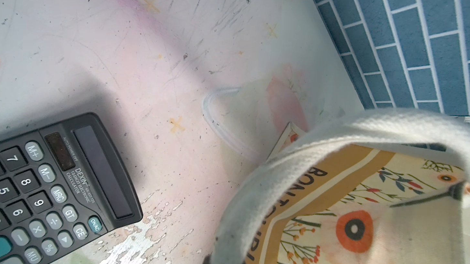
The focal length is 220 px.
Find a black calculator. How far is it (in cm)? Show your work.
Position in the image: (27, 195)
Opposite edges: (1, 140), (59, 258)
Size in pixels = √((59 - 1)² + (258 - 140)²) = 131 px
True size ≈ 12.0 cm
Distance from the camera = focal length × true size / size in pixels = 220 × 12.0 / 131 = 20.2 cm
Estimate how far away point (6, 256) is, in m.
0.203
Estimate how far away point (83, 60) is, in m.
0.231
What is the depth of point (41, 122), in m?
0.217
